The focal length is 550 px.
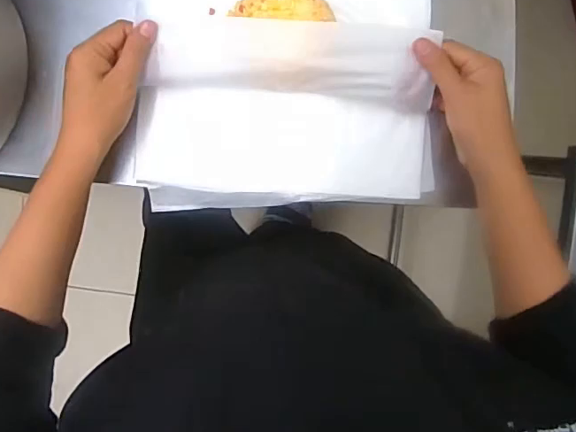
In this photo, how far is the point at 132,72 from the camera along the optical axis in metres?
0.388

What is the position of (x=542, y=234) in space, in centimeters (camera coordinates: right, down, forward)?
(19.8, 1.9, 39.3)

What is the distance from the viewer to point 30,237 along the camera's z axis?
0.359 meters

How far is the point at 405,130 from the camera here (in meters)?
0.467

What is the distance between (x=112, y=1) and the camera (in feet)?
1.422

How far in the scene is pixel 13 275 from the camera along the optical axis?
0.353 metres

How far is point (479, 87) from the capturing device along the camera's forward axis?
39.2 cm

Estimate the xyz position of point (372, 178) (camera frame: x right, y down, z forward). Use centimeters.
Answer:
(7.3, -3.2, 47.1)

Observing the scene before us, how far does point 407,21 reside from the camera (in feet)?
1.467

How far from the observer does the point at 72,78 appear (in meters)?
0.374

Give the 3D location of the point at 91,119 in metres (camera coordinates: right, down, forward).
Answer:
(-0.142, -0.068, 0.372)

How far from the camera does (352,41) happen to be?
414 millimetres
